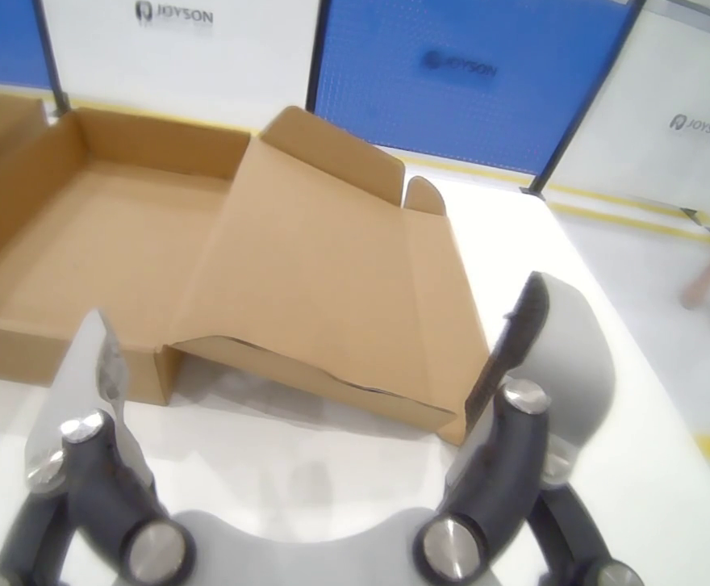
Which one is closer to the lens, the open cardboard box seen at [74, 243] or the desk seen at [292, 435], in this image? I'd say the desk.
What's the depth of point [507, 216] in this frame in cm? The depth is 57.6 centimetres.
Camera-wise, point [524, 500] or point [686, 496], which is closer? Point [524, 500] sits closer.
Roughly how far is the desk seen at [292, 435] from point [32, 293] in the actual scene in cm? About 25.8 centimetres, straight-line.
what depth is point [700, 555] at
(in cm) Point [700, 555] sits about 28.7 centimetres away.
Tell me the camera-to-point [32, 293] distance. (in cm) About 30.4 centimetres.
